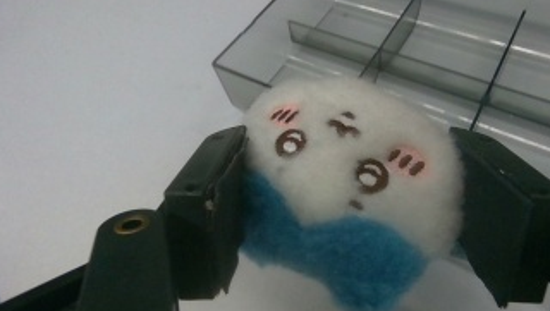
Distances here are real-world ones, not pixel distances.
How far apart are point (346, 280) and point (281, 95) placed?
0.139 feet

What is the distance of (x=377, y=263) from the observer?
0.07 m

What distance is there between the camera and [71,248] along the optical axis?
198 mm

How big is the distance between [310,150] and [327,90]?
15 mm

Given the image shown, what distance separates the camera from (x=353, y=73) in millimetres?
217

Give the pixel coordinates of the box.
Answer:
(497, 59)

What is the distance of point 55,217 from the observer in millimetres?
210

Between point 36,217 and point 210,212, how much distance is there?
0.610 feet

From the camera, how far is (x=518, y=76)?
0.19m

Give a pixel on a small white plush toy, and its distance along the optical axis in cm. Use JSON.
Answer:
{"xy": [349, 164], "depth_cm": 7.3}

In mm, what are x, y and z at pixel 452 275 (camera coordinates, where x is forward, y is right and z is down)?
(153, 75, 51)

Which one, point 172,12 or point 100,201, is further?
point 172,12

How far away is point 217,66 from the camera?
7.14 inches

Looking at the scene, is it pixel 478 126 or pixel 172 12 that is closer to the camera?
pixel 478 126

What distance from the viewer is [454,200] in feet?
0.24

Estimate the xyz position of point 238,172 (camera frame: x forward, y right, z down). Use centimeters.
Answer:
(8.1, -0.8, 0.4)

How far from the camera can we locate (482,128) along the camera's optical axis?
7.13 inches

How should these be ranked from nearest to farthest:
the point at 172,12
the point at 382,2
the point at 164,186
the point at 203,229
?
the point at 203,229 < the point at 164,186 < the point at 382,2 < the point at 172,12
